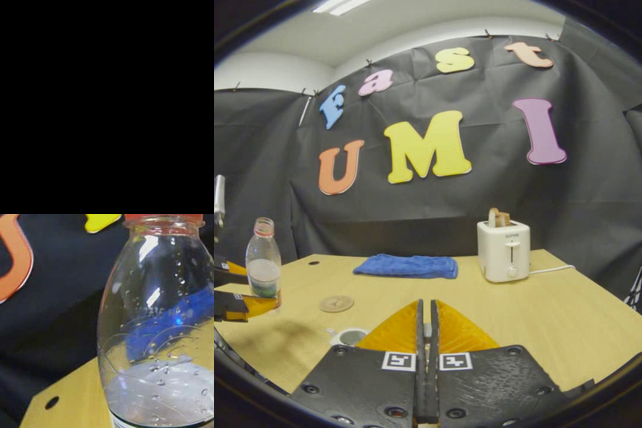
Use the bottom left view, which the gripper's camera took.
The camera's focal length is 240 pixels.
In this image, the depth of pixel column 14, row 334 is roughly 70.0 centimetres.
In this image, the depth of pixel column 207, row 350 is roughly 8.5 centimetres.
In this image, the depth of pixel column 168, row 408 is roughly 8.5 centimetres.
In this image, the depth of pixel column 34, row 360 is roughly 72.3 centimetres.
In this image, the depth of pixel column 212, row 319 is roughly 8.6 centimetres.
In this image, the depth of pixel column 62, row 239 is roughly 64.4 centimetres.
